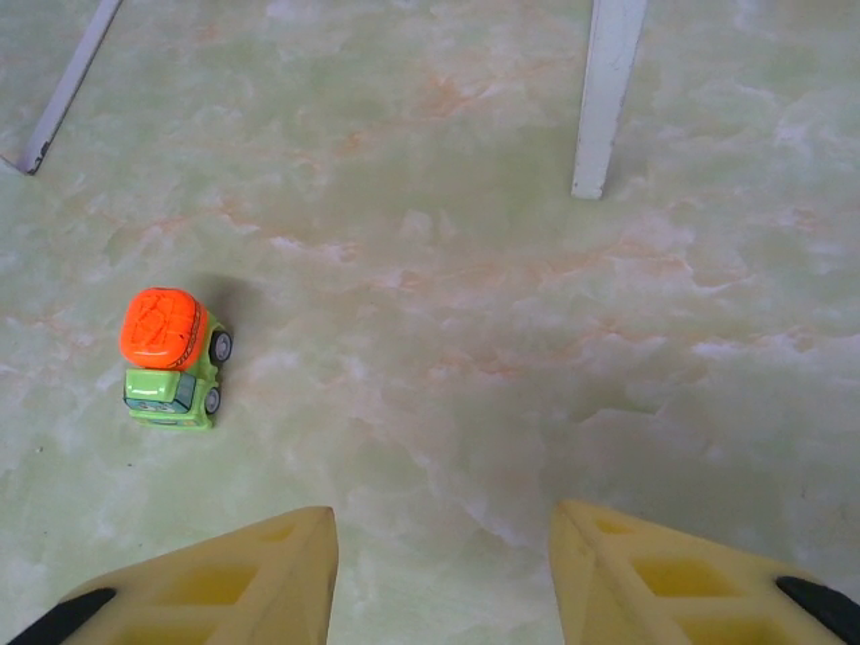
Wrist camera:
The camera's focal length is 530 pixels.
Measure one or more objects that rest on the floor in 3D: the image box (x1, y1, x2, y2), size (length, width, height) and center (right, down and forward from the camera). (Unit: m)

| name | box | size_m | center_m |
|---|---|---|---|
| green orange toy truck | [120, 288, 232, 430] | [0.045, 0.025, 0.036] | [-0.095, 0.016, 0.198] |

